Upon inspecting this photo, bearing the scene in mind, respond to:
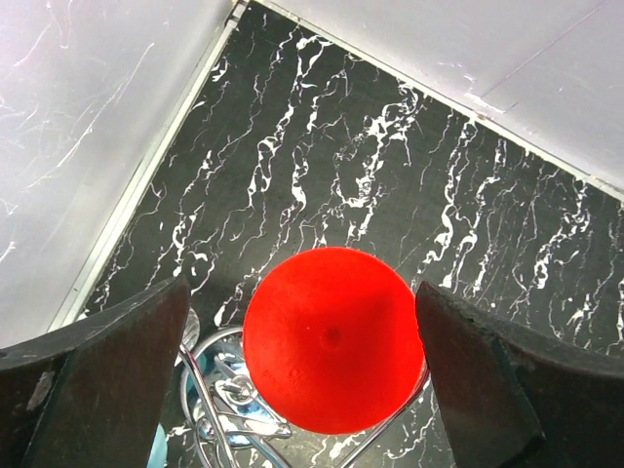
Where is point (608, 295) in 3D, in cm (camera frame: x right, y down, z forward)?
(47.8, 9.3, 59.3)

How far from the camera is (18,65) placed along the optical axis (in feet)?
0.772

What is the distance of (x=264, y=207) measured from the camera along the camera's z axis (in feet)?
1.649

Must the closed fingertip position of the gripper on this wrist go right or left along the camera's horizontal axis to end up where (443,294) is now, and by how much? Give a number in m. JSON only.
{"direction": "right", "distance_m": 0.046}

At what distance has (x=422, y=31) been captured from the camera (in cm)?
51.1

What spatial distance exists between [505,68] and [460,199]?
18.6 cm

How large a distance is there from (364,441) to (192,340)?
0.252m

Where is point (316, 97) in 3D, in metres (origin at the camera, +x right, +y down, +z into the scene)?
(0.016, -0.195, 0.537)

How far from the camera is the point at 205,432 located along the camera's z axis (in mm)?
436

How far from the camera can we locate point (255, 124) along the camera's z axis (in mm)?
515

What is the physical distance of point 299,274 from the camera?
0.527 ft

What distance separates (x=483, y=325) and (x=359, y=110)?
0.499 metres

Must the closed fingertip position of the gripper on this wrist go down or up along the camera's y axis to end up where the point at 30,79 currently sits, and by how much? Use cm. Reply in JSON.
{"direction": "up", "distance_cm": 12.3}

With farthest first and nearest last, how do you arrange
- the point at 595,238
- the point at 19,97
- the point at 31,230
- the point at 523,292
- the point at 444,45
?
the point at 595,238 > the point at 523,292 > the point at 444,45 > the point at 31,230 > the point at 19,97

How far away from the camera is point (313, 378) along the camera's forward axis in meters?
0.155

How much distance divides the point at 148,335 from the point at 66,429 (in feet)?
0.127

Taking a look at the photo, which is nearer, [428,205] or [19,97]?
[19,97]

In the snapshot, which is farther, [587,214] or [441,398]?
[587,214]

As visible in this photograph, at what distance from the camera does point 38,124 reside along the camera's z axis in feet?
0.906

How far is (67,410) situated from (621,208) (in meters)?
0.792

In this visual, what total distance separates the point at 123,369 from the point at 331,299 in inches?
3.35

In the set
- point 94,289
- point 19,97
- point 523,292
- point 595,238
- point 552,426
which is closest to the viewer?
point 552,426

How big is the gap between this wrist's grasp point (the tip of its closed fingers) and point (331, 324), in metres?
0.024

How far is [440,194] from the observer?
0.557 meters

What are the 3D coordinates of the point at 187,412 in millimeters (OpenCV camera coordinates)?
(-134, 201, 433)

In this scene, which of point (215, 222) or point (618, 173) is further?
point (618, 173)

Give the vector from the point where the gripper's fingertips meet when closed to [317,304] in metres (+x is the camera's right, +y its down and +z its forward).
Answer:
(0.007, 0.010, 0.011)
